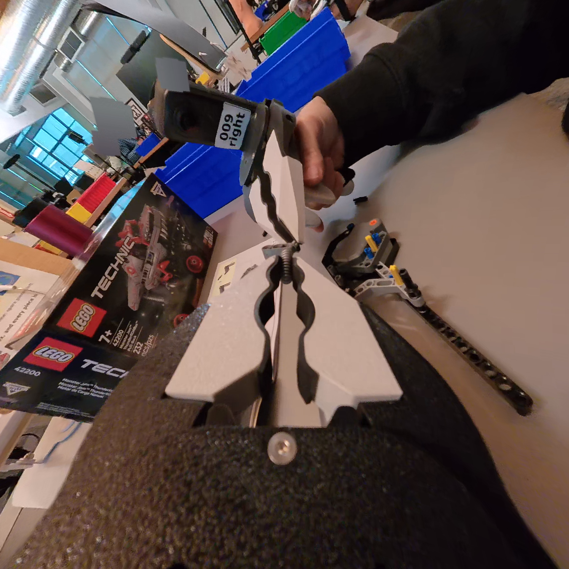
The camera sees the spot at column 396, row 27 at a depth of 74.3 cm.
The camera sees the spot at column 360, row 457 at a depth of 4.9 cm.
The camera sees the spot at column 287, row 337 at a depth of 23.4 cm.
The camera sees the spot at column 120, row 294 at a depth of 26.7 cm.
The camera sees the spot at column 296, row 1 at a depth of 75.4 cm.
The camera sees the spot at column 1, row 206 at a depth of 464.4 cm.
